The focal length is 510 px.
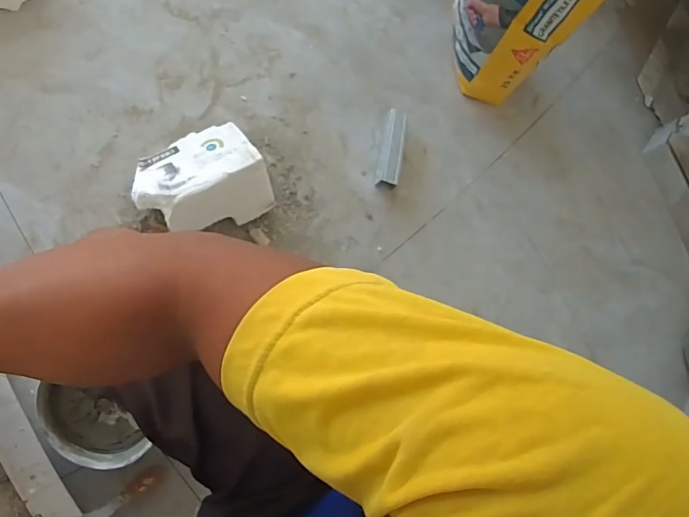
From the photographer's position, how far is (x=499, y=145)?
1.058 metres

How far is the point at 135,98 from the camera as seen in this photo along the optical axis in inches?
31.06

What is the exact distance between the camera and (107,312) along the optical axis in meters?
0.245

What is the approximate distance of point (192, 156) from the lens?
0.754m

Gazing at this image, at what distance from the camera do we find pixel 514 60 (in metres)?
0.910

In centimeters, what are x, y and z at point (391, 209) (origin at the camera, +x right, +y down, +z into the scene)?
(8.7, -8.8, 93.1)

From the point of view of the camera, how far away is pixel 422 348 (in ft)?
0.665

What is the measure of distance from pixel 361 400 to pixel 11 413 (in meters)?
0.656

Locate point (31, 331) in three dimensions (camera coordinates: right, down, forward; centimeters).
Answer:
(-16.7, 4.6, 24.0)

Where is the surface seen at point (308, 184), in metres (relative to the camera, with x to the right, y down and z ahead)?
(-0.063, -0.129, 0.881)

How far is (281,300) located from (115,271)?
9.4 centimetres

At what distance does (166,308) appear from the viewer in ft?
0.818

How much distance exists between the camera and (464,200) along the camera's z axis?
3.262 ft

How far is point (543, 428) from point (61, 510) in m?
0.733

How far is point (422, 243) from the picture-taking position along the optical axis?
0.939m
